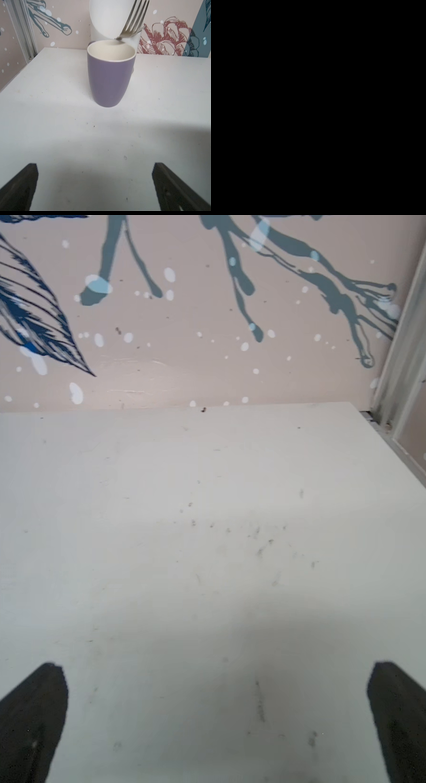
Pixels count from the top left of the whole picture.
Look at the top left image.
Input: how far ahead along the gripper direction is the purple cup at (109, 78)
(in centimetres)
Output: 12.9
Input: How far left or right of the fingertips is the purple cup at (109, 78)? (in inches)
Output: right: 0.9
